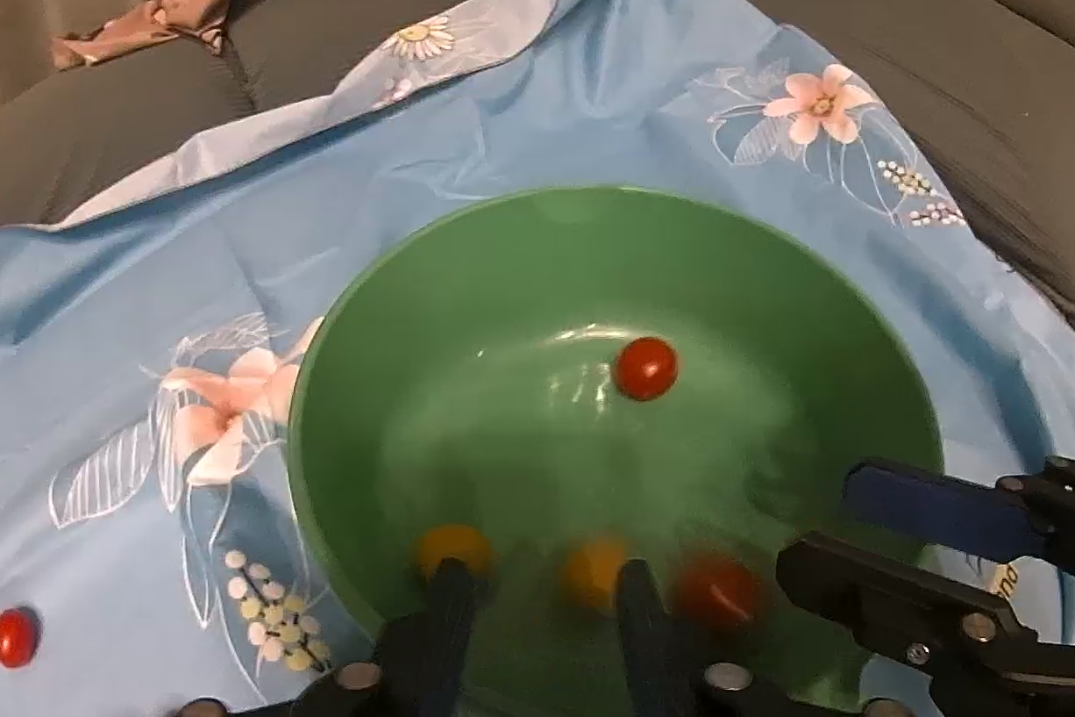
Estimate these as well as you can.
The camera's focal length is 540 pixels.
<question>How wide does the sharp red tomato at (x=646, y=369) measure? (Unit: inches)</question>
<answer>Approx. 1.2 inches</answer>
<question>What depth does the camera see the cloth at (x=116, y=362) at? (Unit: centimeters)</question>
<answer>Approx. 26.7 centimeters</answer>
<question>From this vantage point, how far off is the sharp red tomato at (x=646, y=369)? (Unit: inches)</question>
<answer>Approx. 9.1 inches</answer>
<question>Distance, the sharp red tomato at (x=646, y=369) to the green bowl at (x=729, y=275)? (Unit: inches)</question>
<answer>Approx. 2.2 inches</answer>
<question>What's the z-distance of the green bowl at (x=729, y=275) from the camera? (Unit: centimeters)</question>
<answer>Approx. 22.0 centimeters</answer>
